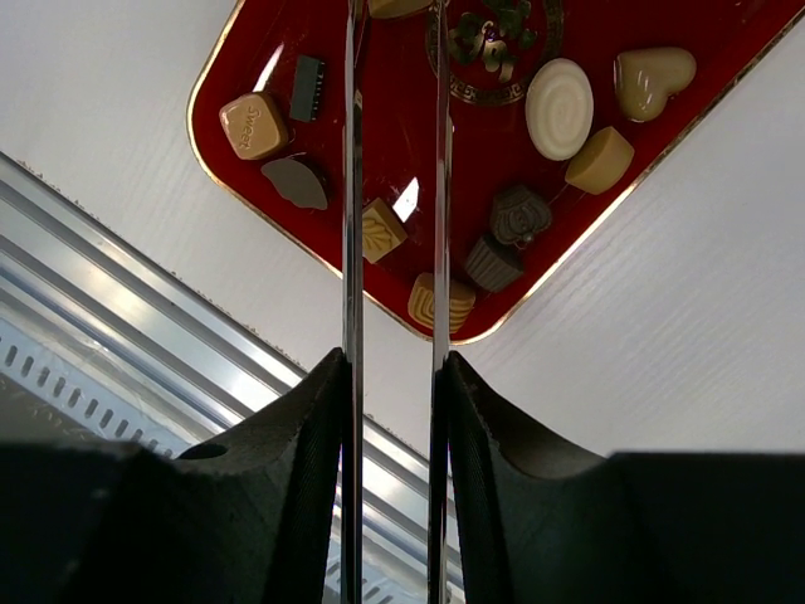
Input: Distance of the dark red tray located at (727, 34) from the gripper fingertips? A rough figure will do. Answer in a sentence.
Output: Right now, the dark red tray is 177 mm from the gripper tips.
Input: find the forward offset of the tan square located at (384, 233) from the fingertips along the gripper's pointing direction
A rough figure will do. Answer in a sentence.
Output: The approach-axis offset between the TCP and the tan square located at (384, 233) is 81 mm.
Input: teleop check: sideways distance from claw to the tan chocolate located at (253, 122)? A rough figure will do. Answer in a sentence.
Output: The left/right displacement of the tan chocolate located at (253, 122) relative to the tool tip is 63 mm to the left.
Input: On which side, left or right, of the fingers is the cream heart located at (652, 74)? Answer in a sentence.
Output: Horizontally, the cream heart located at (652, 74) is offset from the gripper to the right.
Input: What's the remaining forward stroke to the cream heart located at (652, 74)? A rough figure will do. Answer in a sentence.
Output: The forward distance from the fingertips along the gripper's pointing direction to the cream heart located at (652, 74) is 104 mm.
